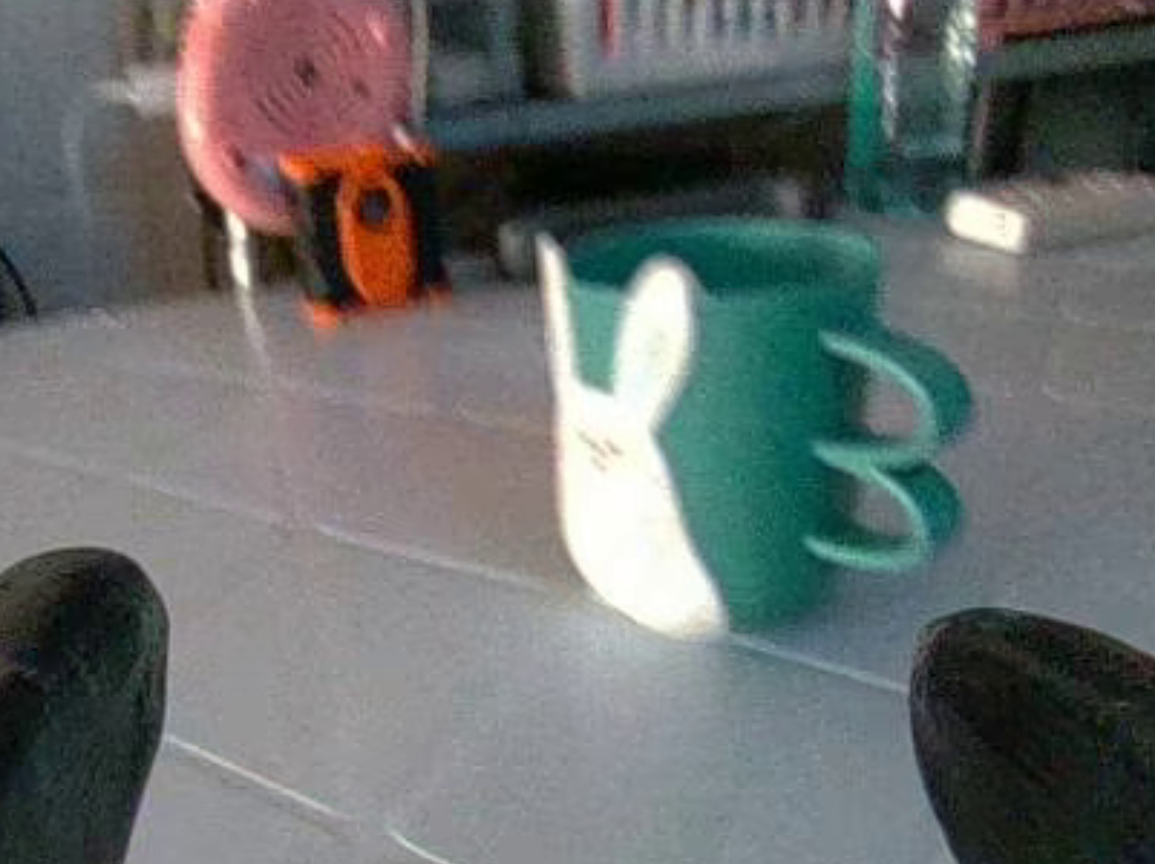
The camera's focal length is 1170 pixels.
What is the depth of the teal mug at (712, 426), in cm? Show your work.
Actual span: about 9.7 cm
Edge pixels: (556, 439), (970, 406)
Apparent span = sqrt((970 - 556)^2 + (439 - 406)^2) = 415 px
Depth = focal length * actual span / apparent span = 1170 * 9.7 / 415 = 27.3 cm
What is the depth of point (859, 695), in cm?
27.6
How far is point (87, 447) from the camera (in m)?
0.479
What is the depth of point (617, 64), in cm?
68.1
